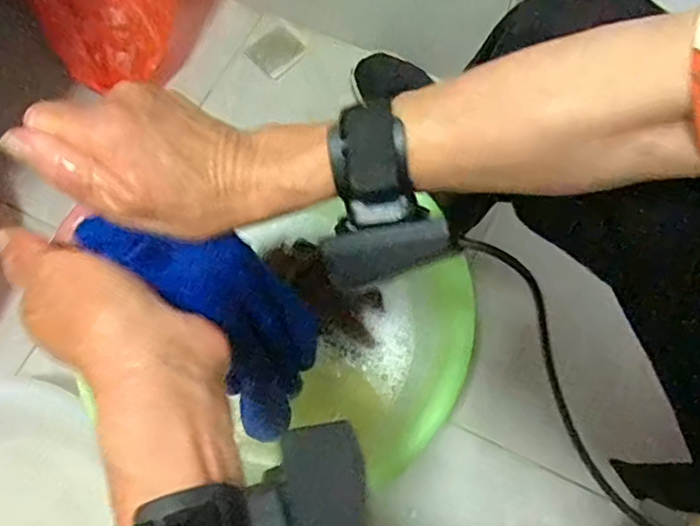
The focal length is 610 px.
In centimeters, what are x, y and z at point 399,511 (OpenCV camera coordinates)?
(4.9, 24.3, 59.6)

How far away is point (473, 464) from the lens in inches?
24.45

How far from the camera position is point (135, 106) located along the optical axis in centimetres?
28.3

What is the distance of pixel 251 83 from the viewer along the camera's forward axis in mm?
807

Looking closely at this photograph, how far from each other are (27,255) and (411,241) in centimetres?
17.4

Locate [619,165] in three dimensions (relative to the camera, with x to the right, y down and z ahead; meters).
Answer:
(0.116, -0.042, 0.262)

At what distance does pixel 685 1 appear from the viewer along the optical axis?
4.571 feet

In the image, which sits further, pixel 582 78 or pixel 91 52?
pixel 91 52

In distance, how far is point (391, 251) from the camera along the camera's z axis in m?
0.31

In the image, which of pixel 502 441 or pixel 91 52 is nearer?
pixel 502 441

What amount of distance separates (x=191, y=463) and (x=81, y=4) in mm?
677

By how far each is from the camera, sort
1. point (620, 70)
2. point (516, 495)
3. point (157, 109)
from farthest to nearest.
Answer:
point (516, 495)
point (157, 109)
point (620, 70)

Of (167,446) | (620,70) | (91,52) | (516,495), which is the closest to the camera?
(167,446)

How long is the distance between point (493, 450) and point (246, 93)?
1.754 feet

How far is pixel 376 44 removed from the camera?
0.78 meters

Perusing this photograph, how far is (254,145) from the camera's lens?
30.1 cm

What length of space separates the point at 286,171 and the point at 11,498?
1.863ft

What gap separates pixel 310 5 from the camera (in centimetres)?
76.8

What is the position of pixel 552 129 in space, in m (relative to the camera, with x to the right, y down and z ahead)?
(0.085, -0.056, 0.255)

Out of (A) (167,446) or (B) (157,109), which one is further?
(B) (157,109)

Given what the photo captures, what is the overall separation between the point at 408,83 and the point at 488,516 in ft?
1.69

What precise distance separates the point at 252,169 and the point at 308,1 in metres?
0.55

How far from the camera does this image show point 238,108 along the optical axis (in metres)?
0.79
